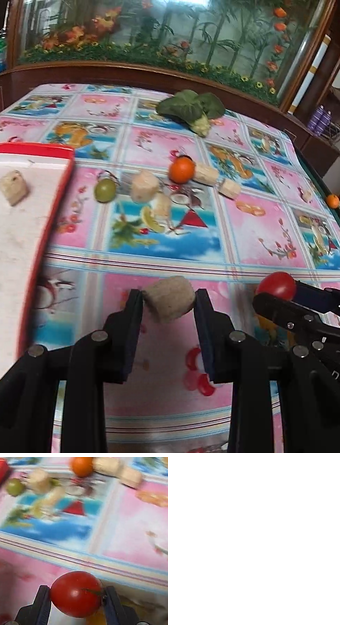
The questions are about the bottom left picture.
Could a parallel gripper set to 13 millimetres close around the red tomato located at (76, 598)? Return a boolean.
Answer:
false
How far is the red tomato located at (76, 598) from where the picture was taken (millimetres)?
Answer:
106 millimetres
